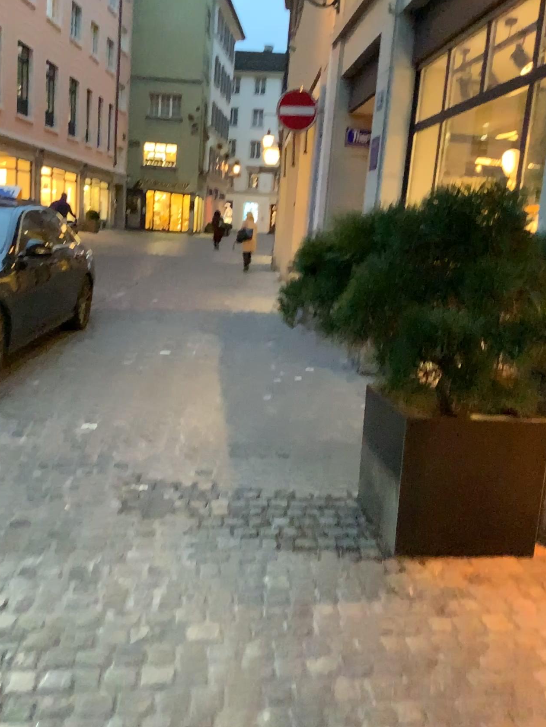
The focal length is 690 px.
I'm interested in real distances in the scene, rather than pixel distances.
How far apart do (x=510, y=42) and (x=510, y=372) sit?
2.58m

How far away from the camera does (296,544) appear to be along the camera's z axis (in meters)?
2.95

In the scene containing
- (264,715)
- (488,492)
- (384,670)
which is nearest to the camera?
(264,715)

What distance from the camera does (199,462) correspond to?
12.8ft

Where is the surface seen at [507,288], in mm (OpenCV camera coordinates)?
(854, -275, 2511)

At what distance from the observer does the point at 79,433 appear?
428cm

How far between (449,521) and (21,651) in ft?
5.44

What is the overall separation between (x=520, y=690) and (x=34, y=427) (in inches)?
129

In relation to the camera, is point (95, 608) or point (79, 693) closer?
point (79, 693)

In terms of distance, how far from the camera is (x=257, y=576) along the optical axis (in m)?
2.65

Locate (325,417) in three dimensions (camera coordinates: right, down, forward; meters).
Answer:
(0.38, 0.39, 4.92)

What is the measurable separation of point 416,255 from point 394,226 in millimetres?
175

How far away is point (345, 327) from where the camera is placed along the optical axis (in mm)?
2566

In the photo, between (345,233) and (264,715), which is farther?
(345,233)

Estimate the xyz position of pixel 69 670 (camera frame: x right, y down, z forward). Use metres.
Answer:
(-0.60, 0.90, 2.03)

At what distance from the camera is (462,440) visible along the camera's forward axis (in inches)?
108

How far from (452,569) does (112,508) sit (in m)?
1.53

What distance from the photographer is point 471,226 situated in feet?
8.32

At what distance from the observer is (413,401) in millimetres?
2418

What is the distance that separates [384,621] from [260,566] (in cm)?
55

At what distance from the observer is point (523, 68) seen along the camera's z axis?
3.89 meters

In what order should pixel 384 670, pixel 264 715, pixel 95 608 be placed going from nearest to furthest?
pixel 264 715
pixel 384 670
pixel 95 608

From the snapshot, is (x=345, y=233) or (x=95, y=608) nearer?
(x=95, y=608)
